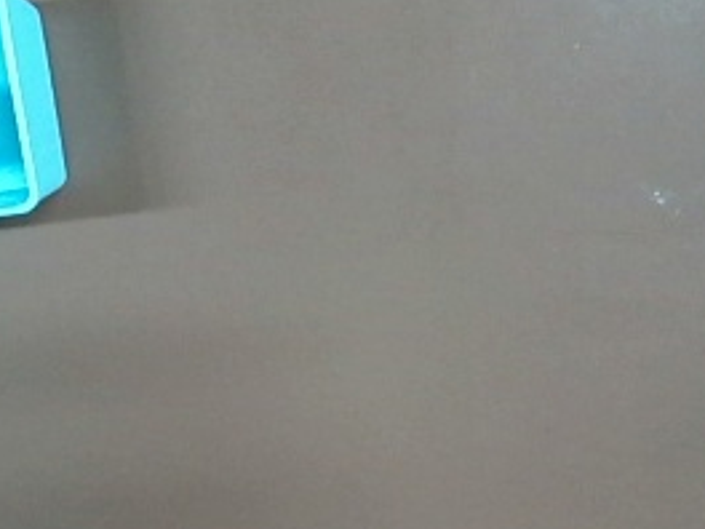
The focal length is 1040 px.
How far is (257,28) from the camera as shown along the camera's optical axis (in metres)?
0.530

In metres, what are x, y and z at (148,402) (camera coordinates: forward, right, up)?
(0.560, -0.111, -0.075)

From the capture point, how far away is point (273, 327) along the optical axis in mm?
552

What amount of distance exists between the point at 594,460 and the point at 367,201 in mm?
187

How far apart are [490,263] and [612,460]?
0.422 feet

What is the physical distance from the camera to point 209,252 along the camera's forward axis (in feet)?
1.795

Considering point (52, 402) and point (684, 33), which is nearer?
point (684, 33)

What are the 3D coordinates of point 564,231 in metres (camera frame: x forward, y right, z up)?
(0.539, 0.110, 0.017)

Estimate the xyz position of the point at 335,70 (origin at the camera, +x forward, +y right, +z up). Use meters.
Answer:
(0.531, -0.009, 0.097)

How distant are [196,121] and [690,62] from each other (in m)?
0.252

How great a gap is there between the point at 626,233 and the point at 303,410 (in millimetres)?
195

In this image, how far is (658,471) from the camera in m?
0.556

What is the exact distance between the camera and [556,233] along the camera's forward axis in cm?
53.9

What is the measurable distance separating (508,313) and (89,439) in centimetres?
23.8

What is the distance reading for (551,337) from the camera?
54.8 centimetres

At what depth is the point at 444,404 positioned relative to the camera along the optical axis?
1.820 feet

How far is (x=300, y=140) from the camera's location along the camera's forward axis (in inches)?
21.14

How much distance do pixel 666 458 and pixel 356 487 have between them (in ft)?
0.556

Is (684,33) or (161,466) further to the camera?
(161,466)

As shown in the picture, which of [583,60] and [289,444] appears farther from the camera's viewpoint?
[289,444]

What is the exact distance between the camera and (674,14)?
521mm
